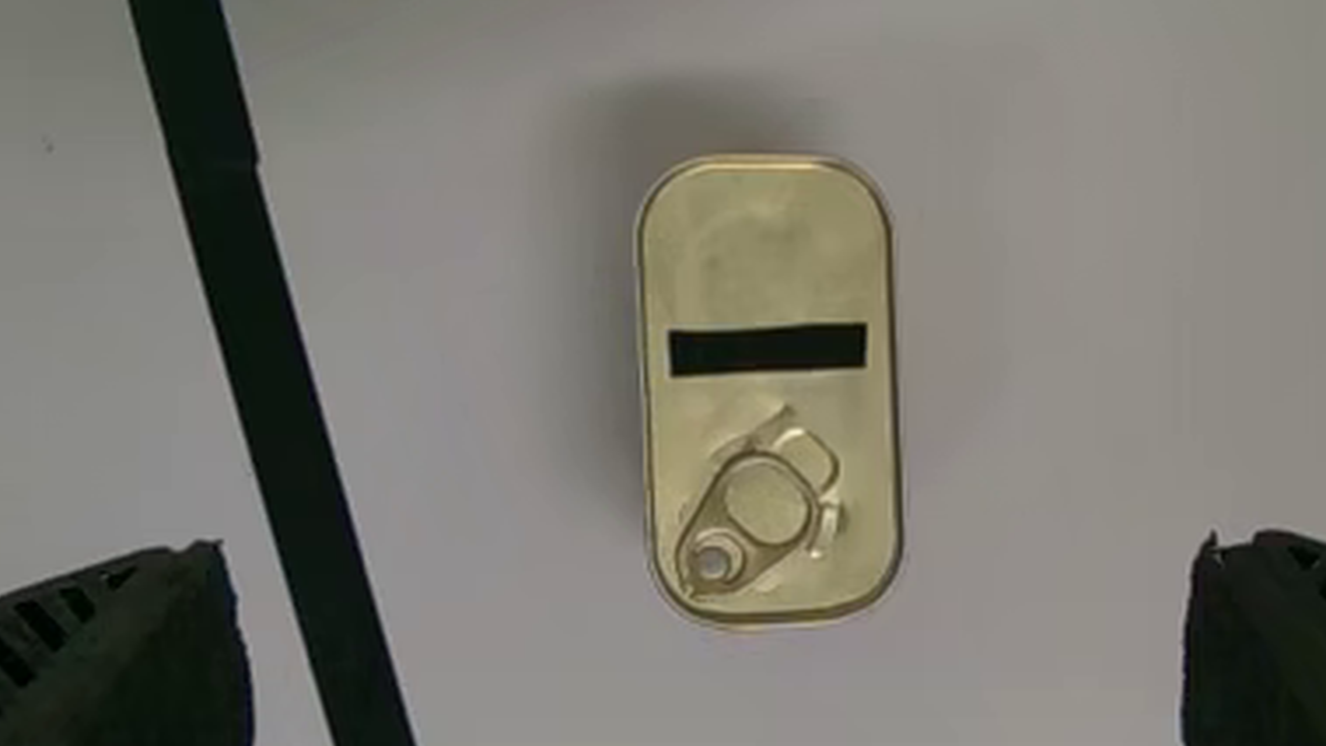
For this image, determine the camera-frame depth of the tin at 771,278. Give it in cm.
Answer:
Around 29.8 cm.
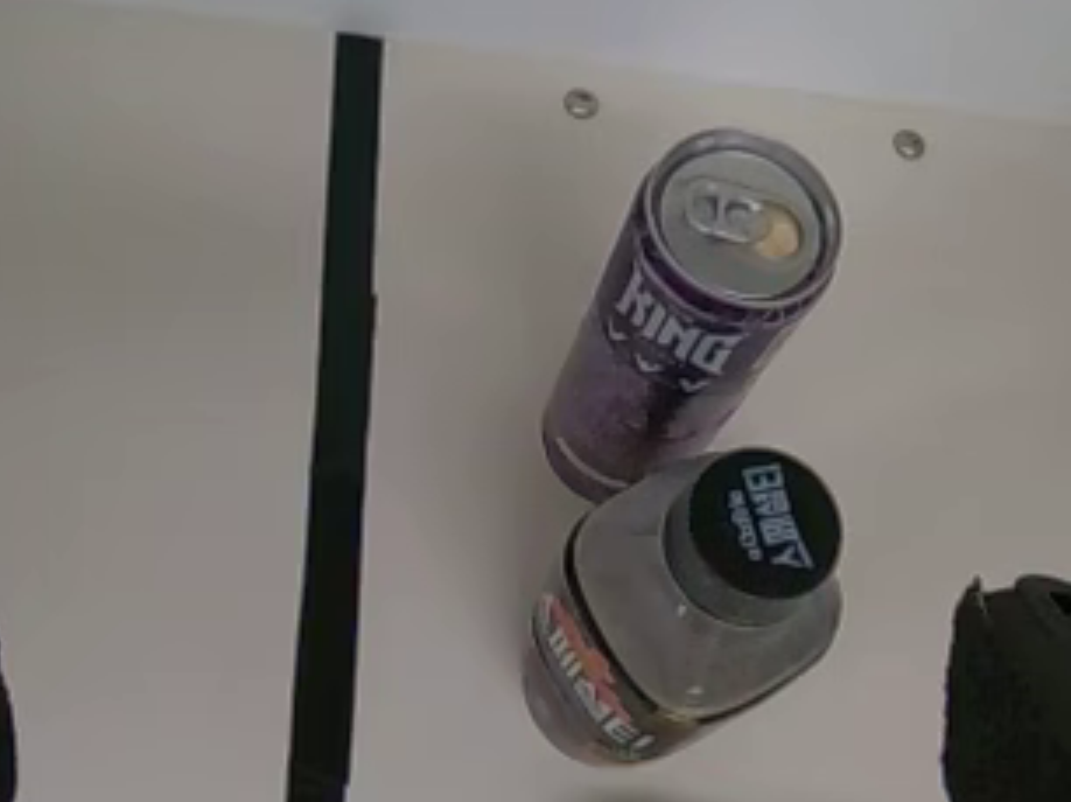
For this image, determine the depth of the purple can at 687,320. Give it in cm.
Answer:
Around 37.0 cm.
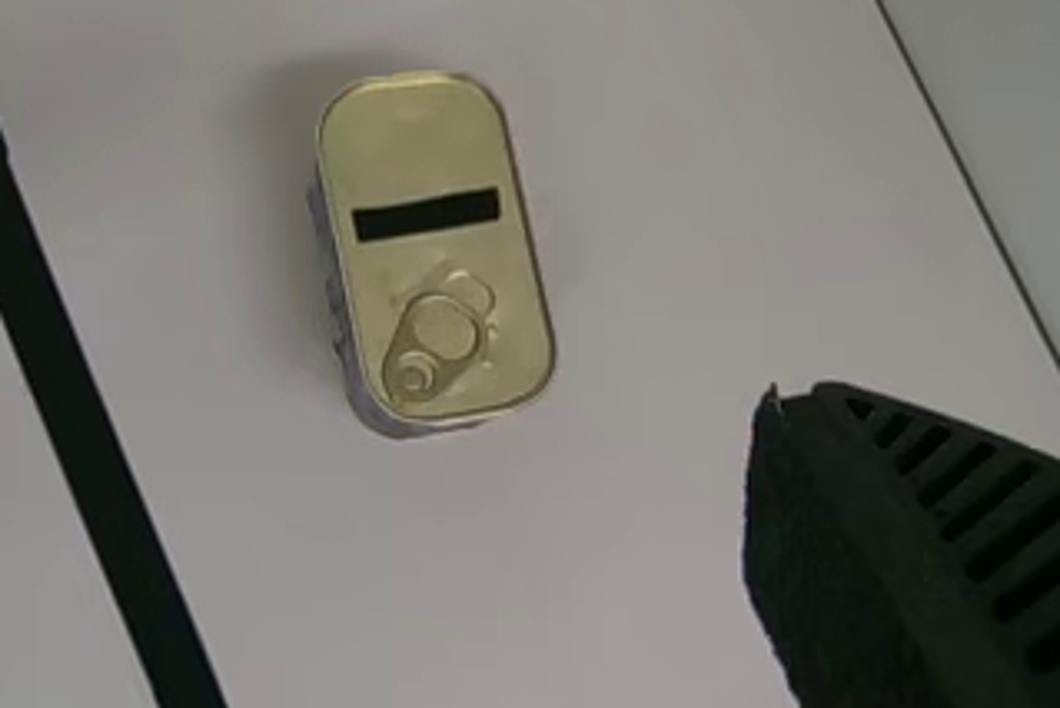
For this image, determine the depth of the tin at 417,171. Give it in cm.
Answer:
Around 37.3 cm.
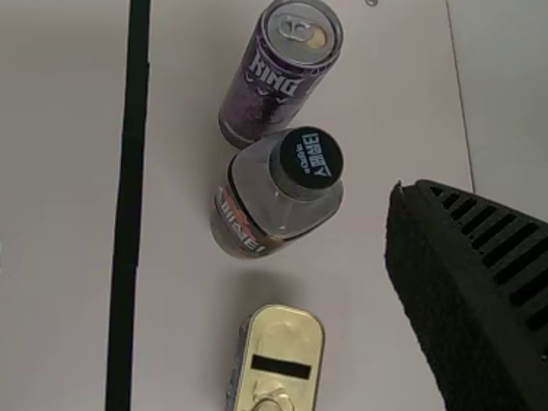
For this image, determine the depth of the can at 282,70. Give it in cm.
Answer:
Around 36.6 cm.
